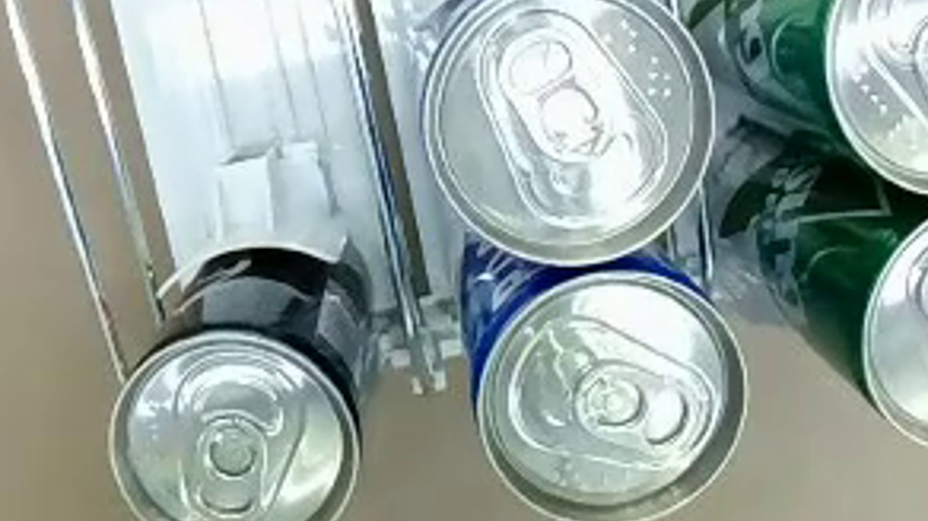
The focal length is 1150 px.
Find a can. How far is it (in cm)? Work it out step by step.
Location: (608, 373)
Edges: (471, 382), (745, 382)
Size in the image = 745 - 471 = 274 px
Actual size: about 5.2 cm
Distance = focal length * actual size / size in the image = 1150 * 5.2 / 274 = 21.8 cm
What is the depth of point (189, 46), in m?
0.323
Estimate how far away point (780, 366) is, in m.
0.359
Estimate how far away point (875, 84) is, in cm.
19.1
